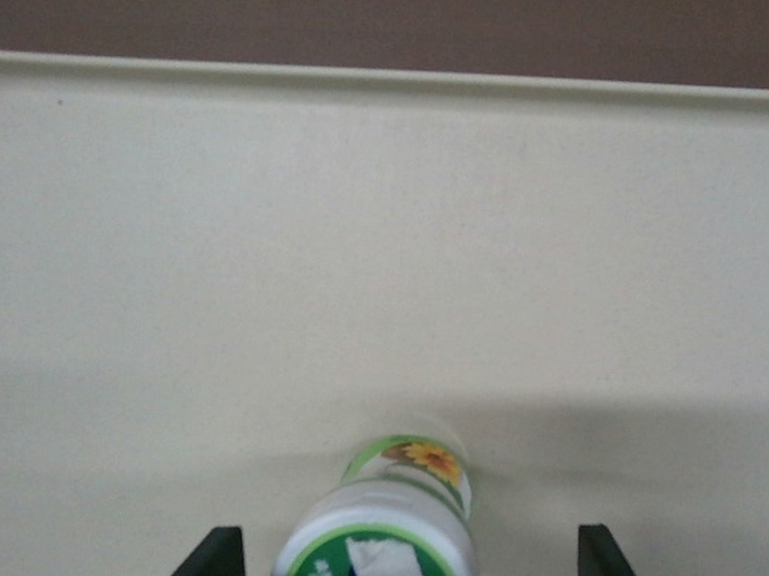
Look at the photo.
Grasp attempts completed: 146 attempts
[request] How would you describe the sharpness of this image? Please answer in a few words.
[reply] Somewhat soft and grainy
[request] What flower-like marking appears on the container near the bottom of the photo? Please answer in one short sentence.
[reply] The container bears a picture of a yellow-orange flower with a dark centre.
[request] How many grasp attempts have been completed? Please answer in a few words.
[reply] 146 attempts
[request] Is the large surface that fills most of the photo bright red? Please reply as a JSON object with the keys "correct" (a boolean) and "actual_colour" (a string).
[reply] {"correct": false, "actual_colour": "off-white"}
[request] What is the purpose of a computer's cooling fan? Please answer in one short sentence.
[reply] A cooling fan moves air to carry heat away from the computer's components.
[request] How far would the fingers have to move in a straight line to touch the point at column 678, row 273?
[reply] The separation between the fingertips and the point at column 678, row 273 measures 13.8cm.
